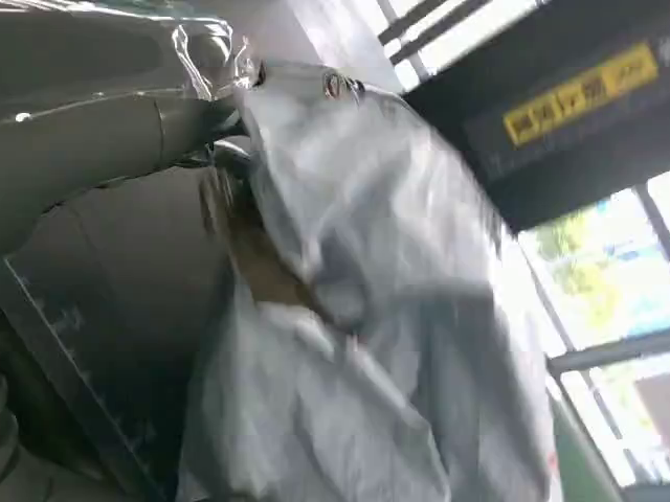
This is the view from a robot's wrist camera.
Question: For this image, determine the depth of the point at (570, 108). Answer in a sentence.
Answer: The distance between the lens and the point at (570, 108) is 12.1 inches.

Question: Is it the point at (642, 114) or the point at (23, 256) that's closer to the camera? Answer in a sentence.
Answer: Between the point at (642, 114) and the point at (23, 256), the one closer to the camera is the point at (23, 256).

Question: Is the point at (125, 203) more distant from the camera than 10 inches? Write 1 for yes and 0 for no.
Answer: 0

Question: What's the depth of the point at (415, 30) in this frame? Answer in a sentence.
Answer: The point at (415, 30) has a depth from the camera of 78.9 inches.

Question: Find the depth of the point at (131, 312). Answer in a sentence.
Answer: The z-distance from the camera to the point at (131, 312) is 6.6 inches.

Question: Range to the point at (618, 396)? Answer in a sentence.
Answer: The point at (618, 396) is at a depth of 89.1 inches.

Question: Between the point at (125, 203) and the point at (415, 30), what's the distance? Answer in a sentence.
Answer: Taking depth into account, the point at (125, 203) and the point at (415, 30) are 82.7 inches apart.

